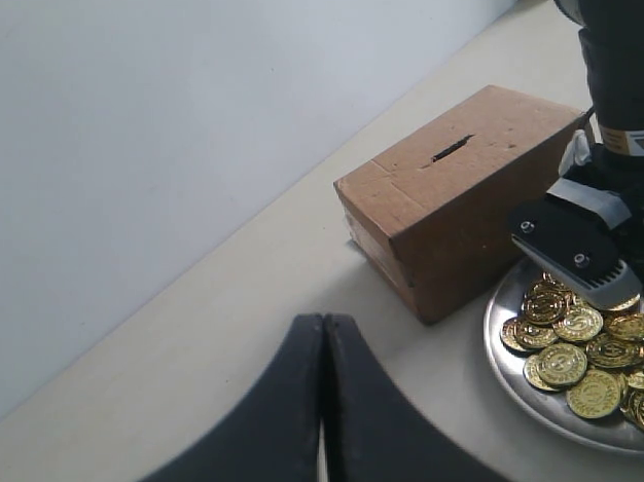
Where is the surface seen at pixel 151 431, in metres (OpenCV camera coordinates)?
(-0.166, 0.185, 0.508)

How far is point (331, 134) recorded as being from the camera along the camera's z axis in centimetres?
79.6

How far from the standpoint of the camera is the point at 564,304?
0.393 meters

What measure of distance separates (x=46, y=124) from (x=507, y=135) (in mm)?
494

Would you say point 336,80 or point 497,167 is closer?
point 497,167

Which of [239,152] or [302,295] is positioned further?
[239,152]

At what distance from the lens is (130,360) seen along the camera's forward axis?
61.7 centimetres

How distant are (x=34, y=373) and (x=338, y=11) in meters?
0.642

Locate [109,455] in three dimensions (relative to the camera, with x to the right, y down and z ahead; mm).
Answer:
(-206, 208, 508)

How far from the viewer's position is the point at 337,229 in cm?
63.0

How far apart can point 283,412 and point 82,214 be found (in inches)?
24.46

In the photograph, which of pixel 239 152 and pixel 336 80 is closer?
pixel 239 152

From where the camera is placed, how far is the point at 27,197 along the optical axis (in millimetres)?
587

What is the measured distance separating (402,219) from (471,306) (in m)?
0.107

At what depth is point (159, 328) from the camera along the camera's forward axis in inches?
25.25

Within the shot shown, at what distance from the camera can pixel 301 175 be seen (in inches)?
30.89

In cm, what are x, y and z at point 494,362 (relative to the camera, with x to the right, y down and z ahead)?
(12.6, 8.8, 37.7)

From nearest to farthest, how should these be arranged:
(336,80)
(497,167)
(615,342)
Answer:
(615,342), (497,167), (336,80)

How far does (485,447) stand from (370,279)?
21.5 cm

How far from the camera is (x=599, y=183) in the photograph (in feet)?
0.918

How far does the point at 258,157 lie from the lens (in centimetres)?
73.5

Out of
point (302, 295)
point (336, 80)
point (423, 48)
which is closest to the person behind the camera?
point (302, 295)

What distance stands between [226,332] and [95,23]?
38.2 centimetres
